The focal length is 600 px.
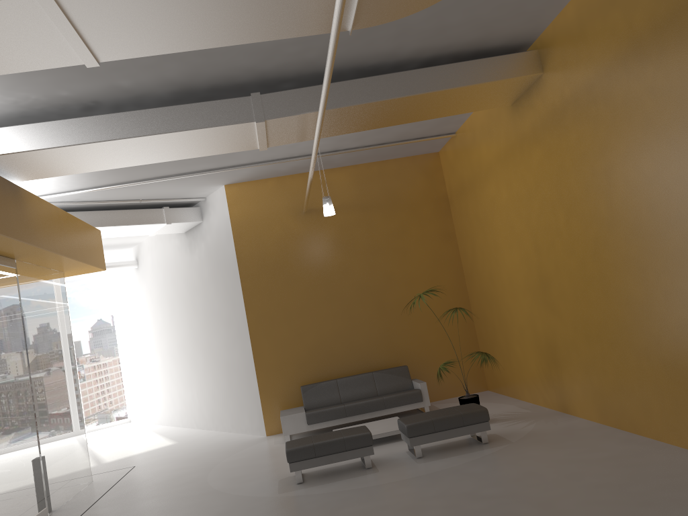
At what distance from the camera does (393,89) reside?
21.9 ft

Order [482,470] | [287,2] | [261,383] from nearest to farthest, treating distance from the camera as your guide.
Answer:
1. [287,2]
2. [482,470]
3. [261,383]

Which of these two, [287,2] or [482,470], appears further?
[482,470]

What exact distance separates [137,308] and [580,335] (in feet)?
38.1

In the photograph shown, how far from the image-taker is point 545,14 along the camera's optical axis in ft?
20.6

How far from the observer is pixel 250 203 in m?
10.8

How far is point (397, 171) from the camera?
11.1 metres

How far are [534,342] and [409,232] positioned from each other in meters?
3.40

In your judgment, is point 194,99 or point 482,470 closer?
point 482,470

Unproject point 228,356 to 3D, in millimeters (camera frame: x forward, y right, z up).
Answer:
(11229, -2171, -1855)

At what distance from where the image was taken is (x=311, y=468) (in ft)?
24.3

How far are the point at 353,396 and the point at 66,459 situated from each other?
4.41 meters

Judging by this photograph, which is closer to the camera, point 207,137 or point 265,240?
point 207,137

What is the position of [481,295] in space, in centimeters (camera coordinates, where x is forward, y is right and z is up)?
(1027, 237, -65)

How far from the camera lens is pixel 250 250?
10659 mm

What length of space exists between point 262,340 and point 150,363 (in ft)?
18.8

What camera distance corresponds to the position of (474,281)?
10485 mm

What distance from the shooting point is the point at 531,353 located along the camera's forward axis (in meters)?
8.57

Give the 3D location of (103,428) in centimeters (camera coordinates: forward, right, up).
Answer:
(1626, -655, -467)

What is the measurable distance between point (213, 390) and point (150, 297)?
369 centimetres

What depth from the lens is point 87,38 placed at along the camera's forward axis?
4388 mm

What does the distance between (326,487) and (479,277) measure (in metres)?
5.02

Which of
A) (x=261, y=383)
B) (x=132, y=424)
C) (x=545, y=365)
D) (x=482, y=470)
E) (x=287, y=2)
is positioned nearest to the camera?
(x=287, y=2)
